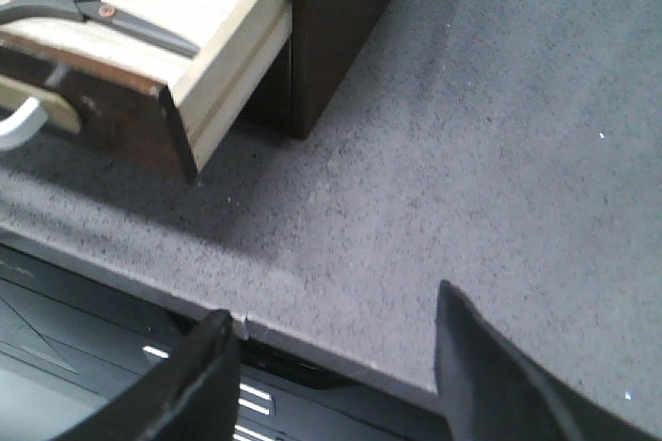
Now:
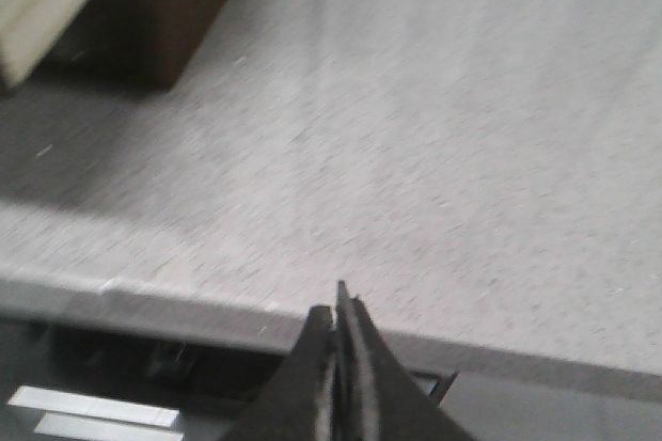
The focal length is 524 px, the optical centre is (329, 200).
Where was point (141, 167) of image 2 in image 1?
[276, 212]
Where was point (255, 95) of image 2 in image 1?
[379, 152]
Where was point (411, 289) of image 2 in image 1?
hidden
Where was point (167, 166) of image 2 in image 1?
[297, 214]
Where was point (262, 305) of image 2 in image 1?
[363, 362]
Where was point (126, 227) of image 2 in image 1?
[260, 268]
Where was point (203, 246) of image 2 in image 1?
[320, 296]
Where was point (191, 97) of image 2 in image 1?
[323, 147]
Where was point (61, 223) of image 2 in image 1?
[211, 255]
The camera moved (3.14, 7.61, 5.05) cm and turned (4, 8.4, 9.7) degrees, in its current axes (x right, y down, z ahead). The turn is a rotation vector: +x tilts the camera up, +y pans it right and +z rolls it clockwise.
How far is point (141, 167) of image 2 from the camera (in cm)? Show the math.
In image 1: (276, 212)
Lens distortion: small
Without the rotation = (276, 212) rotated by (-4, -8.4, -9.7) degrees = (203, 265)
Shift in y = 265 - 167 = 98 px
Pixels from centre = 265 - 200 = 65 px
Depth = (focal length * move down - pixels from centre * move ahead) / shift = (524 * 7.61 - 65 * 5.05) / 98 = (3987.64 - 328.25) / 98 = 3659.39 / 98 = 37.3 cm
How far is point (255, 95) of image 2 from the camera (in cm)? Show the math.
In image 1: (379, 152)
Lens distortion: small
Without the rotation = (379, 152) rotated by (-4, -8.4, -9.7) degrees = (297, 187)
Shift in y = 187 - 95 = 92 px
Pixels from centre = 187 - 200 = -13 px
Depth = (focal length * move down - pixels from centre * move ahead) / shift = (524 * 7.61 - (-13) * 5.05) / 92 = (3987.64 - (-65.65)) / 92 = 4053.29 / 92 = 44.1 cm
